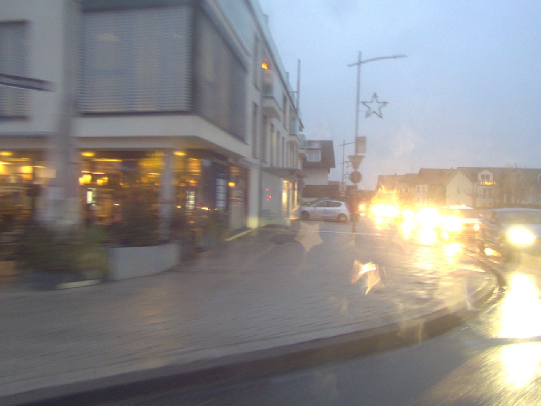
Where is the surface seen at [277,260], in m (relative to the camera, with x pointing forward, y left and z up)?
(9.23, -0.16, -1.35)

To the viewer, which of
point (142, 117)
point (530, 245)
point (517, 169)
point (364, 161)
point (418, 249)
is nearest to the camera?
point (142, 117)

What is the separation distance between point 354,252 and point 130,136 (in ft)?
22.1

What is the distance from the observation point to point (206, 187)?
11305 mm

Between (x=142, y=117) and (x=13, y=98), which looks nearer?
(x=142, y=117)

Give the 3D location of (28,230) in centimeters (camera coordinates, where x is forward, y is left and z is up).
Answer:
(547, 354, -38)

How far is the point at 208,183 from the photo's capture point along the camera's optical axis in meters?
11.3

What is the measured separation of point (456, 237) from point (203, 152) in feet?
46.2

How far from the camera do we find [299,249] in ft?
37.8

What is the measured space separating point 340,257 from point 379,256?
123 centimetres

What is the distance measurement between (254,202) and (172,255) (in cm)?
950

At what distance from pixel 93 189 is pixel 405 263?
9.05m

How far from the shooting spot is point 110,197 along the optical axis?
11.1 metres

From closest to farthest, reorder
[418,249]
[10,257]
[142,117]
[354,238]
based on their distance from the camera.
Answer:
[10,257] < [142,117] < [418,249] < [354,238]

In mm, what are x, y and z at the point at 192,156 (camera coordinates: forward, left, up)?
(10512, 2187, 1238)

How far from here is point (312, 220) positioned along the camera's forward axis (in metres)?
25.8

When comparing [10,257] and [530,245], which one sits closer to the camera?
[10,257]

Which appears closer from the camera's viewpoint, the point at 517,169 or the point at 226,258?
the point at 226,258

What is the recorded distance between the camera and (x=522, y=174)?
219 ft

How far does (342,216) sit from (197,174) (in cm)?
1779

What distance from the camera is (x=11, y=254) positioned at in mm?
5850

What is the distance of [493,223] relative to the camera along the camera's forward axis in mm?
12595

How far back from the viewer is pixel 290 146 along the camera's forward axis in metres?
31.7
